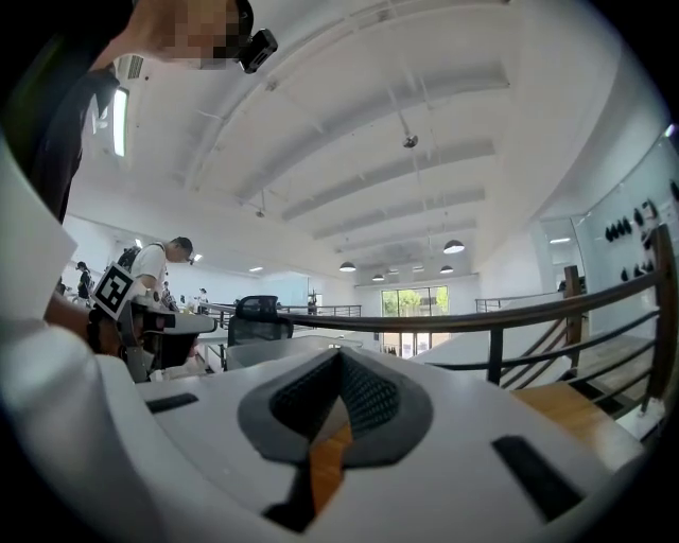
**Question:** For this image, is the point at x=308, y=132 less than 100 cm away from the camera?
**Answer:** nope

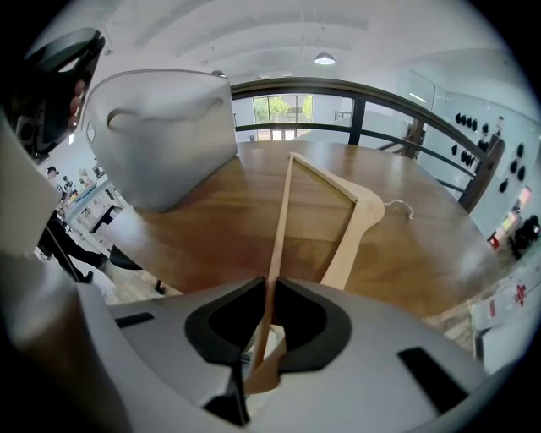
**Question:** For this image, is the point at x=379, y=205 less than 7 cm away from the camera?
**Answer:** nope

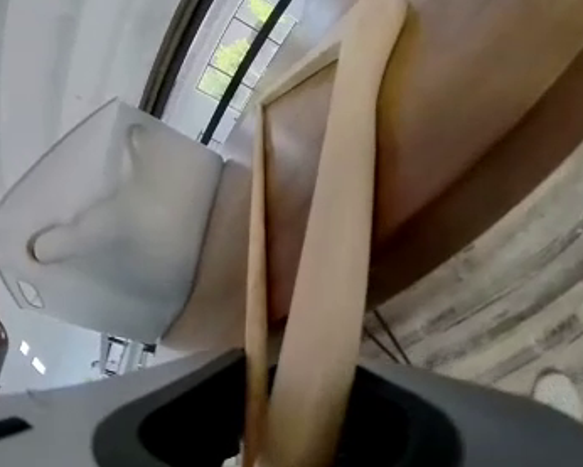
**Question:** For this image, is the point at x=135, y=223 less than 12 cm away from the camera?
**Answer:** nope

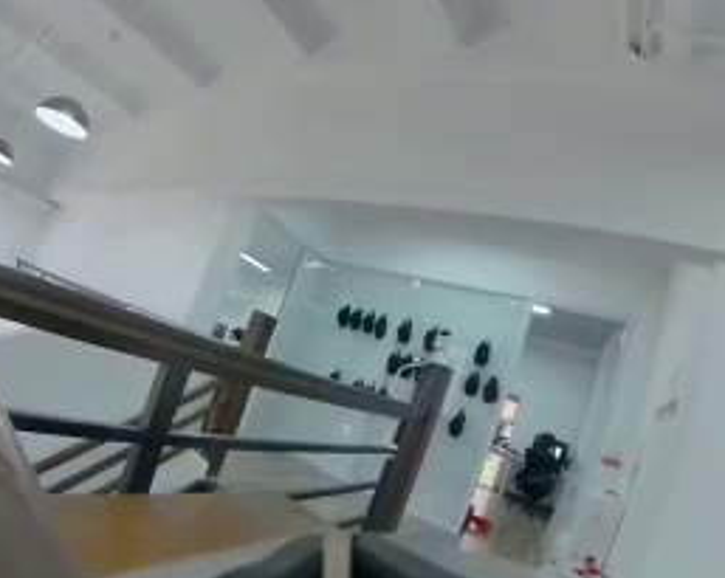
**Question:** For this image, is the point at x=153, y=108 less than 900 cm away from the camera?
**Answer:** yep

